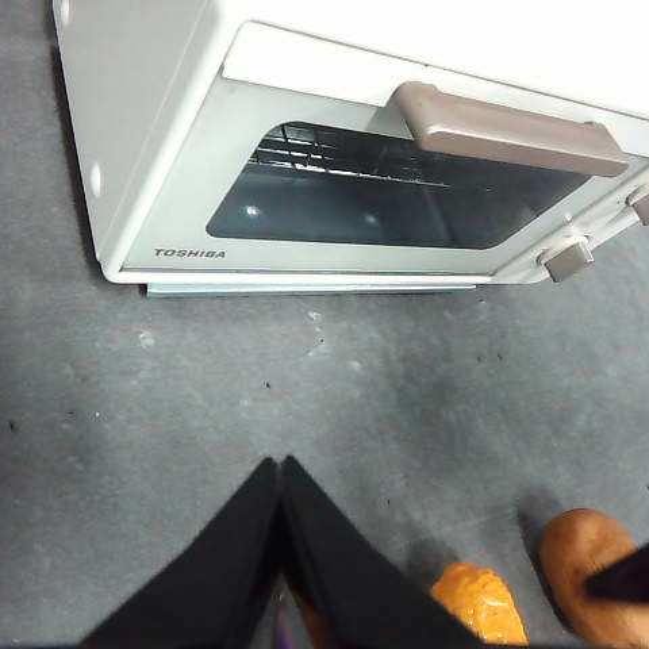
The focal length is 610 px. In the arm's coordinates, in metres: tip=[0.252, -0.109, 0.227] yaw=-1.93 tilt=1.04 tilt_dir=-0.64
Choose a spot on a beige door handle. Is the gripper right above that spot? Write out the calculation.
Beige door handle: at (446, 122)
Spot straight below the gripper: (89, 638)
Offset right in the image ≈ 0.071 m
Offset up in the image ≈ 0.157 m
Image right, in the arm's axes = (cos(yaw), sin(yaw)) = (cos(-1.93), sin(-1.93)) = (-0.352, -0.936)
Image up, in the arm's axes = (-sin(yaw), cos(yaw)) = (0.936, -0.352)
Move = offset right × image right + offset up × image up = 0.071 × (-0.352, -0.936) + 0.157 × (0.936, -0.352) = (0.122, -0.122) m
Goal = tip + move = (0.252, -0.109) + (0.122, -0.122) = (0.374, -0.231) m
Length of the move = √(0.122² + (-0.122)²) = 0.173 m
Lined up (within 0.02 m)? 0.173 ≥ 0.02, so no
